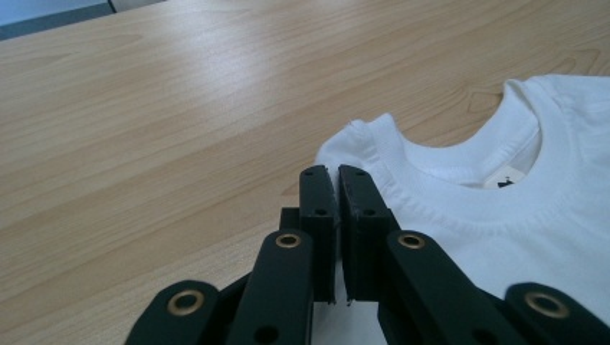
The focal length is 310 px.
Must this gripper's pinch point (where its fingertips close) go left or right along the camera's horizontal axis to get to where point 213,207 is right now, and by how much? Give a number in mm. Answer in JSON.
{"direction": "left", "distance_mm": 54}

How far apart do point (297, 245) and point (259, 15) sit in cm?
22.9

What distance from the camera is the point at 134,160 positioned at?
16.7 cm

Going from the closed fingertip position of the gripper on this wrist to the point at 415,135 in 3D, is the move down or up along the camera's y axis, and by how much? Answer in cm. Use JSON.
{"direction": "up", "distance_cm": 2.8}

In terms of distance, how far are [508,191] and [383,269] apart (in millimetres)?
113

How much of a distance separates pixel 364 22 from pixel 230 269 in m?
0.209

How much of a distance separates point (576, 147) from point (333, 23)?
0.178m

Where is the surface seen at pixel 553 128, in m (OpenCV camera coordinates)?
(0.138, -0.025, 0.173)

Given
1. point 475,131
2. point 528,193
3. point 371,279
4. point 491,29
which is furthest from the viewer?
point 491,29

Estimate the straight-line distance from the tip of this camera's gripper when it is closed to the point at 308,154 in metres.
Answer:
0.059

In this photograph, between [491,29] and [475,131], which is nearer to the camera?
[475,131]

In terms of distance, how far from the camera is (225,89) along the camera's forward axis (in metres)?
0.198

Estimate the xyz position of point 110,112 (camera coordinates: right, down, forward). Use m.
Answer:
(-0.117, -0.036, 0.186)

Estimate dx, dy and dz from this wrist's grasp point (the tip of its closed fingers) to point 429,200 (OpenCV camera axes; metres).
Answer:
(0.049, 0.006, 0.033)

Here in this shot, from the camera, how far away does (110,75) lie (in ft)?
0.673

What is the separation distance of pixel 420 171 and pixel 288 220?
9.6 centimetres

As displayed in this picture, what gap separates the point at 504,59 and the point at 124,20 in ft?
0.936

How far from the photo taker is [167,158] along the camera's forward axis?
0.167 metres

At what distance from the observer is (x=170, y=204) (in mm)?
152

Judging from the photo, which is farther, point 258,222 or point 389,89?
point 389,89

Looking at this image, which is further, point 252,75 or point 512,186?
point 252,75

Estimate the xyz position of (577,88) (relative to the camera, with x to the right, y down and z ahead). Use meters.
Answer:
(0.166, -0.051, 0.189)

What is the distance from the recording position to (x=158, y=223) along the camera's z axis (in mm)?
146

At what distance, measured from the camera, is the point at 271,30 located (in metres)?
0.236

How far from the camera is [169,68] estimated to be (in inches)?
8.27

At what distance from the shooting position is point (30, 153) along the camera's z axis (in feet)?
0.555

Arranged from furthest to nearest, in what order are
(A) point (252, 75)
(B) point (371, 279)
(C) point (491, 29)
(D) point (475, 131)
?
(C) point (491, 29), (A) point (252, 75), (D) point (475, 131), (B) point (371, 279)
